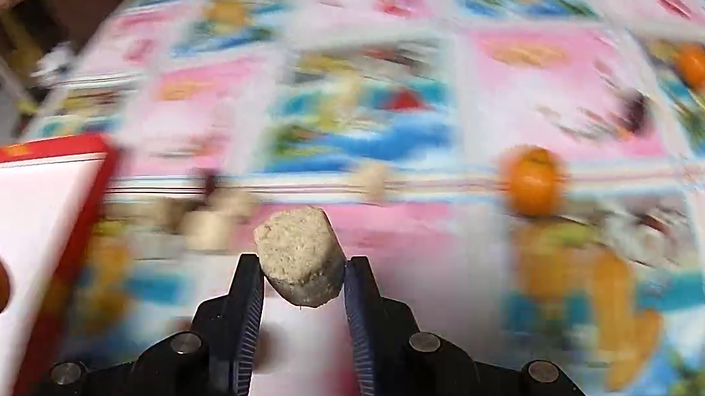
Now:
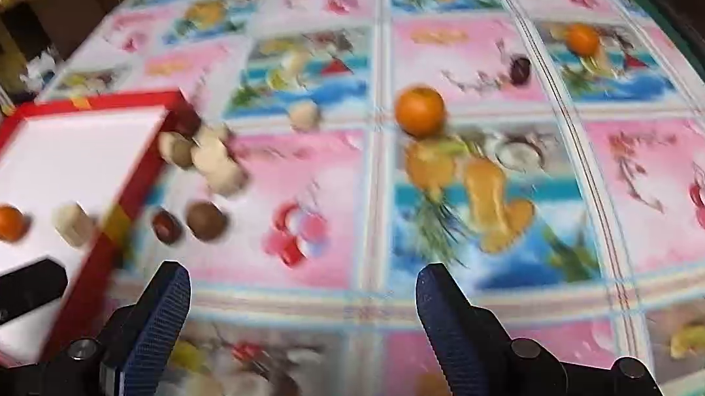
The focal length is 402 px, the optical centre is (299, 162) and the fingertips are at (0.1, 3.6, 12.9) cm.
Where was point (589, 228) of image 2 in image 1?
out of view
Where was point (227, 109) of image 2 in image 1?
[263, 159]
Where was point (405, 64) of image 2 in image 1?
[494, 97]
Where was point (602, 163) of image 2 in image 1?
out of view
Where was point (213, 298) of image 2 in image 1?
out of view
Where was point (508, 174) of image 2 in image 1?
[636, 272]
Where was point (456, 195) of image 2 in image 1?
[580, 310]
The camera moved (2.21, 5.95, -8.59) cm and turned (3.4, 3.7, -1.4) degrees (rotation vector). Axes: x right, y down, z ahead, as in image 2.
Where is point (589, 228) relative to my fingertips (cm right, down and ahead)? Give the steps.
Match in image 1: out of view, so can't triangulate
Depth by eye ≈ 19.1 cm
Right of the camera ≈ 17.2 cm
Down from the camera ≈ 4.0 cm
Offset = (right, down, depth) - fingertips = (17.2, 4.0, 19.1) - (0.1, 3.6, 12.9) = (17.1, 0.4, 6.2) cm
Between the fingers? no
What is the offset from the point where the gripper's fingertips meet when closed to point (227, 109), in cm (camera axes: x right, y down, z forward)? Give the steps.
Match in image 1: (263, 159)
Lens distortion: small
With the camera's turn undone = (263, 159) rotated by (-3.4, -3.7, 1.4) degrees = (236, 182)
Disparity in y = 182 - 109 = 73 px
Pixels from centre = 182 - 162 = 20 px
Depth = (focal length · move down - pixels from centre · move ahead) / disparity = (402 · 5.95 - 20 · (-8.59)) / 73 = (2391.9 - (-171.8)) / 73 = 2563.7 / 73 = 35.1 cm
Right of the camera ≈ -6.5 cm
Down from the camera ≈ -4.7 cm
Offset = (right, down, depth) - fingertips = (-6.5, -4.7, 35.1) - (0.1, 3.6, 12.9) = (-6.6, -8.3, 22.2) cm
Between the fingers? no
